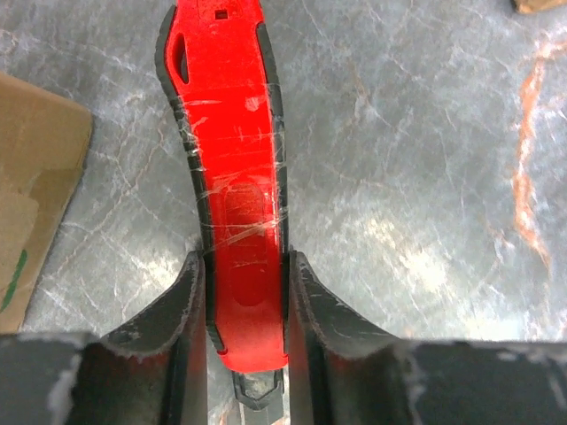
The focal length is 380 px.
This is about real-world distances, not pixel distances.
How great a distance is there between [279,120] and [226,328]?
0.075 m

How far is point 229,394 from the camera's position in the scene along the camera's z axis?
15.8cm

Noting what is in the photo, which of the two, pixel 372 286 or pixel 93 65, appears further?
pixel 372 286

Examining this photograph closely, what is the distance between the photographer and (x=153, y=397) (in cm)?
5.2

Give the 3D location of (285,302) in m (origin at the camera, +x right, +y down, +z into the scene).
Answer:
(0.001, 0.032, 0.137)

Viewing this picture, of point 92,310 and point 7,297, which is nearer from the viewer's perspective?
point 7,297

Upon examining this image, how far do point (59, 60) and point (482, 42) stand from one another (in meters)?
0.161

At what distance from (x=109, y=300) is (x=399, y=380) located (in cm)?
14.1

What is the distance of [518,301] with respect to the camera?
0.545ft

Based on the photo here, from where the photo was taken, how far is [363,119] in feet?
0.496

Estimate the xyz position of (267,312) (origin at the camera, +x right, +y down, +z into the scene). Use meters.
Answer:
(-0.006, 0.036, 0.136)

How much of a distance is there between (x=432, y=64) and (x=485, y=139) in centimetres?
3.7

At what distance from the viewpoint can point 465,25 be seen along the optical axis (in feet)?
0.495

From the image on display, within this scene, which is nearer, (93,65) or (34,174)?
(34,174)

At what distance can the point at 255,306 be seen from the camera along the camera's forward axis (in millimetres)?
135

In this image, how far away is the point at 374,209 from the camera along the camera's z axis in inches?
6.13

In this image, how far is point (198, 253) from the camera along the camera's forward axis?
150mm

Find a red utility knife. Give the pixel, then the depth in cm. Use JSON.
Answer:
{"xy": [229, 133], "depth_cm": 12.7}
